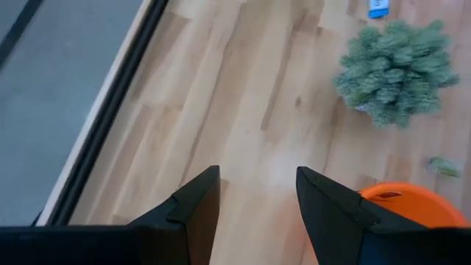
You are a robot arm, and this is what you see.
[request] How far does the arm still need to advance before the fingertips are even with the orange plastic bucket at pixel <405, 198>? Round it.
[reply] Roughly 14 cm ahead of the tips.
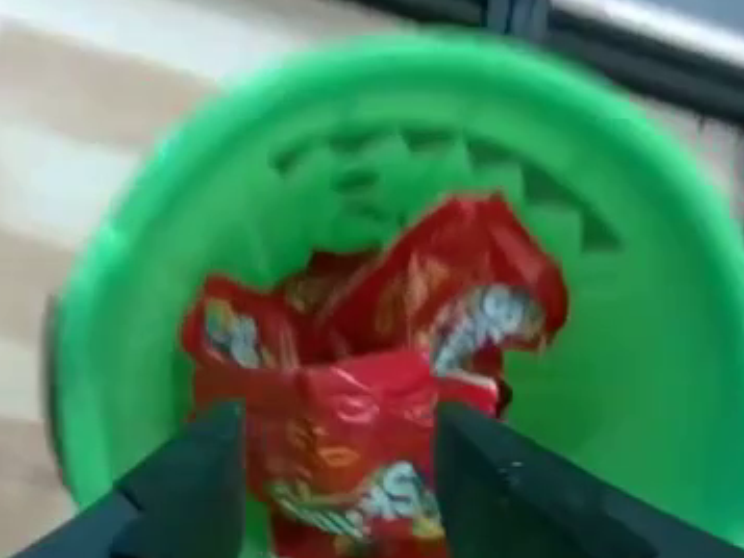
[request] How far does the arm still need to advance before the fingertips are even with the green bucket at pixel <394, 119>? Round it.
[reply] Roughly 9 cm ahead of the tips.
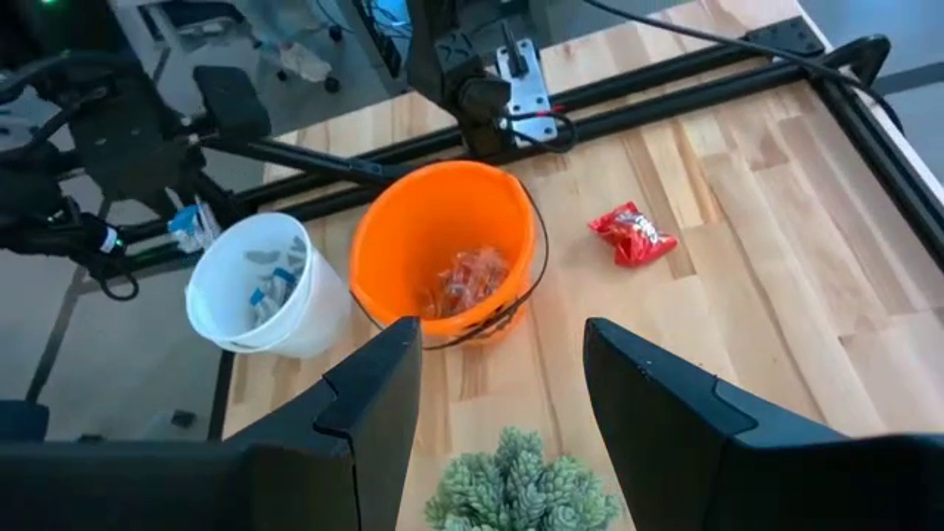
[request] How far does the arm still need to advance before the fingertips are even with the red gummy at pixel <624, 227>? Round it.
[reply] Roughly 37 cm ahead of the tips.
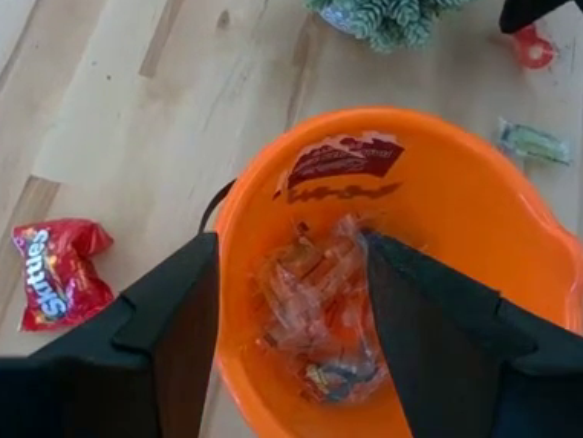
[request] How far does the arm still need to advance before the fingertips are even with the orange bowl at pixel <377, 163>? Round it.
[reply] Roughly 16 cm ahead of the tips.
